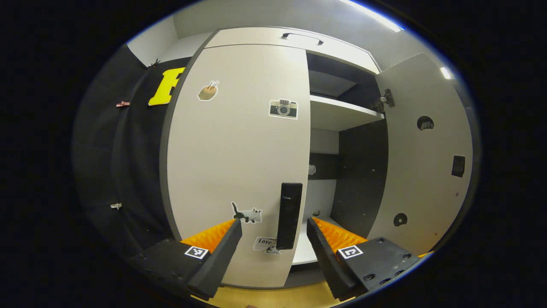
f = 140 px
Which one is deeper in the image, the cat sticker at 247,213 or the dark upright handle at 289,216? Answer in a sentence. Comparing how far the dark upright handle at 289,216 and the cat sticker at 247,213 are from the camera, the farther is the cat sticker.
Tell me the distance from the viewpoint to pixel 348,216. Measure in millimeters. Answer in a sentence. From the viewpoint of this photo, pixel 348,216 is 413 millimeters away.
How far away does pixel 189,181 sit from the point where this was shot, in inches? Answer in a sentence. From the viewpoint of this photo, pixel 189,181 is 7.9 inches away.
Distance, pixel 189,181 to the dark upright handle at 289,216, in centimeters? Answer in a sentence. From pixel 189,181 to the dark upright handle at 289,216 it is 17.6 centimeters.
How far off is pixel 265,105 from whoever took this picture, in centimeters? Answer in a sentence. Pixel 265,105 is at a depth of 21.5 centimeters.
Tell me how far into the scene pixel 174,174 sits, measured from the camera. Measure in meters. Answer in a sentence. From the viewpoint of this photo, pixel 174,174 is 0.197 meters away.
